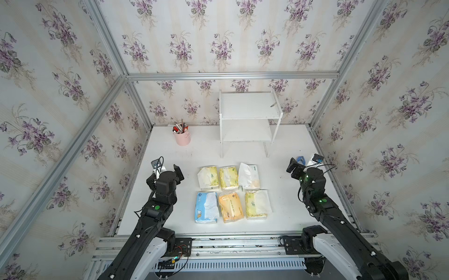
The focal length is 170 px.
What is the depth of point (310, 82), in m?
1.032
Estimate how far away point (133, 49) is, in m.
0.862
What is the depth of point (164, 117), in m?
1.203
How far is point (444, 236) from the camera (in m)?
0.537
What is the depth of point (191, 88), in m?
1.048
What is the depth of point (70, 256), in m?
0.626
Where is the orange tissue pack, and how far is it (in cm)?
(230, 203), 84.1 cm
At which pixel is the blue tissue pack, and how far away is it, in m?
(206, 209), 0.796 m
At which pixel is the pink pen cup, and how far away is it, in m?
(184, 138), 1.057 m
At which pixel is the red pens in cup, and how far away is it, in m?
(179, 128), 1.071 m
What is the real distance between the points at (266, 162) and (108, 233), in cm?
89.2
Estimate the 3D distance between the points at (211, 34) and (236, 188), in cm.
78.4
